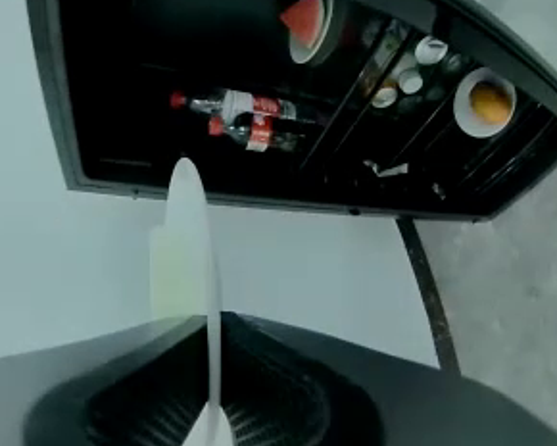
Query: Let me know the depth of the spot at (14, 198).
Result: Close to 53.5 cm.
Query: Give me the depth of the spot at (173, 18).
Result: 43.5 cm.
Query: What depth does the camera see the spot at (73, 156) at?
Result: That's 31.4 cm.
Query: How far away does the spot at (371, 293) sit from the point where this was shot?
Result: 84.5 cm or so.
